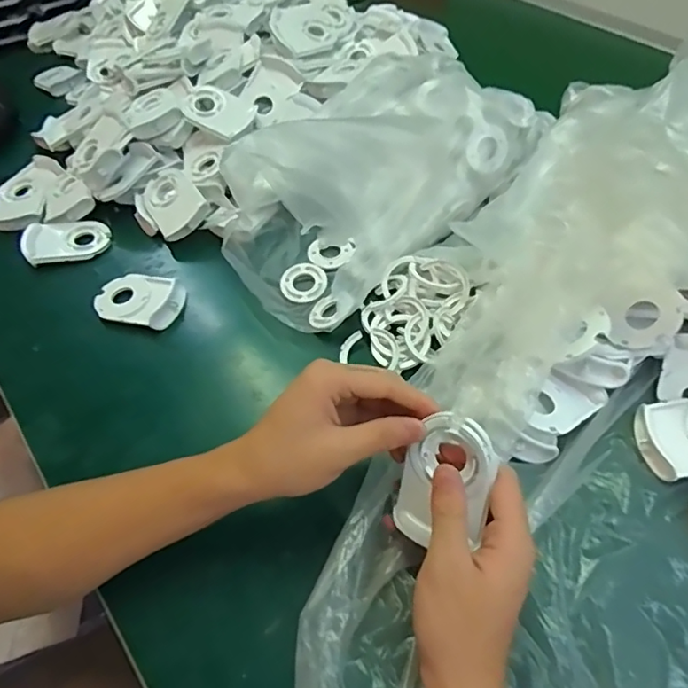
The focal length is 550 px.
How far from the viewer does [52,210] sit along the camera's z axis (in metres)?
0.61

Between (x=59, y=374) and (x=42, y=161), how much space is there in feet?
1.09

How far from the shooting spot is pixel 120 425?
44.7 centimetres

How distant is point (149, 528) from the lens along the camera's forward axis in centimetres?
33.0

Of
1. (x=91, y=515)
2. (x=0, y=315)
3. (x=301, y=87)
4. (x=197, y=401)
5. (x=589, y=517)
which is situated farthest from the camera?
(x=301, y=87)

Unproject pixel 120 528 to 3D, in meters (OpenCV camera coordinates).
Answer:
(-0.134, 0.111, 0.326)

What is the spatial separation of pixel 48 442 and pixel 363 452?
27.3cm

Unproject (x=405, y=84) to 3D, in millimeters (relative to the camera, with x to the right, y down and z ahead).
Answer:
(68, -288, 606)

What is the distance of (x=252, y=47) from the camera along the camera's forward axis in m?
0.66

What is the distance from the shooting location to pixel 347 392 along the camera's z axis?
33.0 centimetres

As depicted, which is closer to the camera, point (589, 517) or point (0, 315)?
point (589, 517)

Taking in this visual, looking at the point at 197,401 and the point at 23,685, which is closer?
the point at 197,401

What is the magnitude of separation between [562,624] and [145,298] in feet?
1.41

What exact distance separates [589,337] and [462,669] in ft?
0.79

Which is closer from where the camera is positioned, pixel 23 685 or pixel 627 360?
pixel 627 360

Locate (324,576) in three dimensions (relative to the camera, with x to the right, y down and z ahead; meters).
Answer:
(-0.013, 0.147, 0.345)

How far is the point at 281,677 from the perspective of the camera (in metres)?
0.33

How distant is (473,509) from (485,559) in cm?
3.2

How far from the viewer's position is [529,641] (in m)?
0.33

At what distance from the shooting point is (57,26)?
0.90 m

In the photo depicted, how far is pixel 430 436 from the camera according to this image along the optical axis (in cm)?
33.5

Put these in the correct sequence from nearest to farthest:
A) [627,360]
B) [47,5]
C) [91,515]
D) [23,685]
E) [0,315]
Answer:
1. [91,515]
2. [627,360]
3. [0,315]
4. [47,5]
5. [23,685]

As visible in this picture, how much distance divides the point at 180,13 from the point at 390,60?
327 millimetres
